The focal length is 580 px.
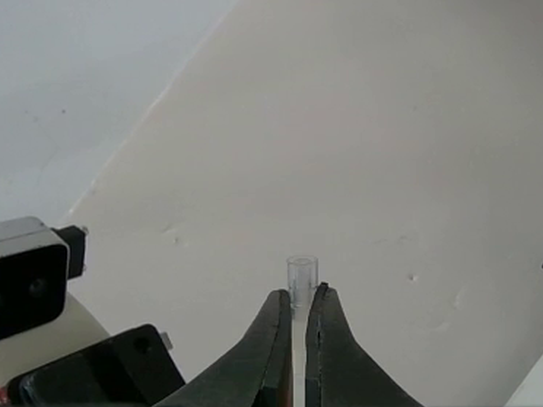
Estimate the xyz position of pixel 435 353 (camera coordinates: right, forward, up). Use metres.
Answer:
(0.200, 0.682, -0.184)

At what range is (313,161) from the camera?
0.70 m

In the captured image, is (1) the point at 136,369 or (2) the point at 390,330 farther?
(2) the point at 390,330

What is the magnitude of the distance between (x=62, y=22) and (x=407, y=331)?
0.57 meters

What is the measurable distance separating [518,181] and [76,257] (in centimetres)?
58.6

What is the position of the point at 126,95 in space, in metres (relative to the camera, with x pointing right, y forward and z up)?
(-0.178, 0.738, 0.133)

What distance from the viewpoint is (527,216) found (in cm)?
68.7

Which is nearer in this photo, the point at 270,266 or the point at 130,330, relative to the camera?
the point at 130,330

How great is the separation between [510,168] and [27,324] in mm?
606

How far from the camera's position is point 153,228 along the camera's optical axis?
0.71 metres

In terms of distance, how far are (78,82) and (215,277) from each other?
29.6 centimetres

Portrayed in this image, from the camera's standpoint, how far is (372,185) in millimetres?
699

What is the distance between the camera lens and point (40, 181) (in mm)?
739

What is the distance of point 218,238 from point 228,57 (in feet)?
0.72

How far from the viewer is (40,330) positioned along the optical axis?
0.25m

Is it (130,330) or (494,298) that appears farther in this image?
(494,298)

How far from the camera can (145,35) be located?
741 mm

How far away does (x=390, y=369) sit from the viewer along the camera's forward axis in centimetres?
68.4

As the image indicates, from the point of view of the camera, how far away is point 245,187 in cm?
70.7

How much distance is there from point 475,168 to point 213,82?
1.107ft

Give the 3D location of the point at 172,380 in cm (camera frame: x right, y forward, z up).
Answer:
(-4.0, 24.0, -7.3)
